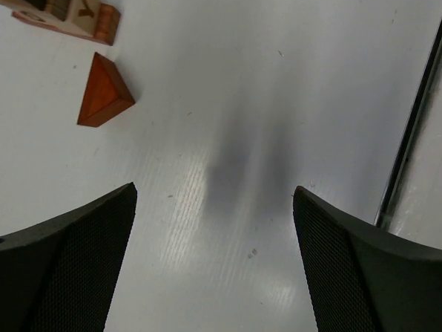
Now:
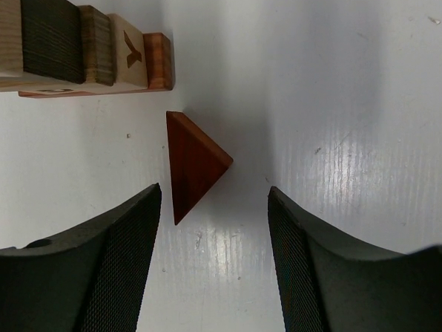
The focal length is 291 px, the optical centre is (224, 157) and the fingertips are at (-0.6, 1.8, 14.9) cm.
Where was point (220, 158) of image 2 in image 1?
[119, 91]
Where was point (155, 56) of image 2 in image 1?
[104, 19]
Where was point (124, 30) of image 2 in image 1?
out of view
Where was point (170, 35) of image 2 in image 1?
[122, 11]
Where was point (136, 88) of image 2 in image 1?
[86, 34]
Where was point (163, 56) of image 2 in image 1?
[110, 21]
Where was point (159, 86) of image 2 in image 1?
[102, 39]
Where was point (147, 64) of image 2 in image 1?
[97, 22]
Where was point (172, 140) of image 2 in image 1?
[92, 71]
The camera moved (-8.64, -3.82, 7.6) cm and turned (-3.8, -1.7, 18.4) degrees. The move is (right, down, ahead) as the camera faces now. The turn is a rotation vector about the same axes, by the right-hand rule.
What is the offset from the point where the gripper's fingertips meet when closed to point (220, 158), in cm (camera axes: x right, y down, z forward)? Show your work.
Match in image 1: (119, 91)
Lens distortion: small
With the camera's turn undone = (119, 91) rotated by (3.8, 1.7, -18.4) degrees = (109, 107)
Parallax in x = 109 − 220 = -111 px
Pixels from centre = 109 − 224 = -115 px
Depth = (focal length × move right − pixels from centre × move ahead) ÷ parallax = (291 × (-8.64) − (-115) × 7.6) ÷ (-111) = (-2514.24 − (-874)) ÷ (-111) = -1640.24 ÷ (-111) = 14.8 cm
Right of the camera = (x − centre x) × depth ÷ focal length = (220 − 224) × 14.8 ÷ 291 = -0.2 cm
Down from the camera = (y − centre y) × depth ÷ focal length = (158 − 157) × 14.8 ÷ 291 = 0.1 cm
From the fingertips = (right, down, depth) − fingertips = (-0.2, 0.1, 14.8) − (-0.6, 1.8, 14.9) = (0.4, -1.7, -0.1) cm
If I closed now, would that point be between the fingertips? maybe
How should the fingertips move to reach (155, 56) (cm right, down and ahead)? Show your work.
Match in image 1: (104, 19)
Lens distortion: small
With the camera's turn undone = (104, 19) rotated by (3.8, 1.7, -18.4) degrees = (70, 42)
Parallax in x = 70 − 155 = -85 px
Pixels from centre = 70 − 224 = -154 px
Depth = (focal length × move right − pixels from centre × move ahead) ÷ parallax = (291 × (-8.64) − (-154) × 7.6) ÷ (-85) = (-2514.24 − (-1170.4)) ÷ (-85) = -1343.84 ÷ (-85) = 15.8 cm
Right of the camera = (x − centre x) × depth ÷ focal length = (155 − 224) × 15.8 ÷ 291 = -3.7 cm
Down from the camera = (y − centre y) × depth ÷ focal length = (56 − 157) × 15.8 ÷ 291 = -5.5 cm
From the fingertips = (right, down, depth) − fingertips = (-3.7, -5.5, 15.8) − (-0.6, 1.8, 14.9) = (-3.1, -7.3, 0.9) cm
If I closed now, would that point be between the fingertips? no
